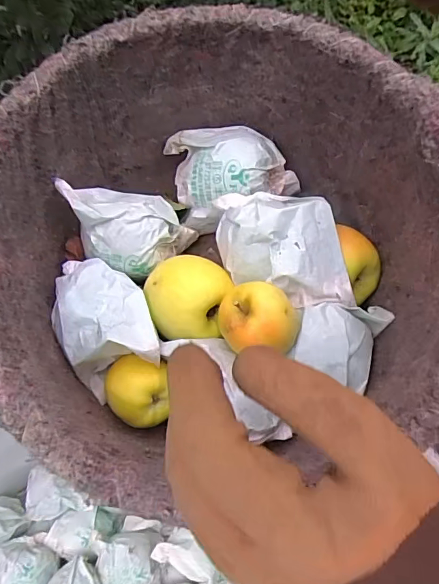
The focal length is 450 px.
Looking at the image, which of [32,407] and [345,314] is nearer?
[32,407]

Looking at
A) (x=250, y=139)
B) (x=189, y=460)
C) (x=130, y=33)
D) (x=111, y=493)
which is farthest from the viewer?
(x=250, y=139)

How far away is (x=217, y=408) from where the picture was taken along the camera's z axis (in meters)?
0.160

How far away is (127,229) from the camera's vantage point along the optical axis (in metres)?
0.418

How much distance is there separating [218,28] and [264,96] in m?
0.081

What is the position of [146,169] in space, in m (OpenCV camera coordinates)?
(-0.082, -0.137, 0.499)

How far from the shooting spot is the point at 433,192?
1.127 ft

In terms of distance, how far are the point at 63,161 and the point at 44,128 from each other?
44 mm

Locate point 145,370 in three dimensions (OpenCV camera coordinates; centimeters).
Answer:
(-6.4, 6.9, 38.9)

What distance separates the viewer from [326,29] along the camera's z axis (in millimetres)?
370

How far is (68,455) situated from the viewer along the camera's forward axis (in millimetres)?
251

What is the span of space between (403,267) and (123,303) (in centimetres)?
25.0

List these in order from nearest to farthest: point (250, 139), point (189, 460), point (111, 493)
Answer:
point (189, 460)
point (111, 493)
point (250, 139)

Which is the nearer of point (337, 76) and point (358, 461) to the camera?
point (358, 461)

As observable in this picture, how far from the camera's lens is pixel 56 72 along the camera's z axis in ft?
1.193

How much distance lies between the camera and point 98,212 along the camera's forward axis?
41.4 centimetres

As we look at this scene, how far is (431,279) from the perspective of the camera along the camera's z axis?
0.353 m

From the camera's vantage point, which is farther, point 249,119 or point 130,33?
point 249,119

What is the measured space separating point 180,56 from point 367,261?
25.7 cm

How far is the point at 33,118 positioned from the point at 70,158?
0.214 ft

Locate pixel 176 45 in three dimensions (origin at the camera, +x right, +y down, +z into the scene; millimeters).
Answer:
(-38, -220, 399)

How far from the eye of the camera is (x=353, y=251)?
0.422 meters

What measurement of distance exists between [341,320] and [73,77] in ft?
1.002
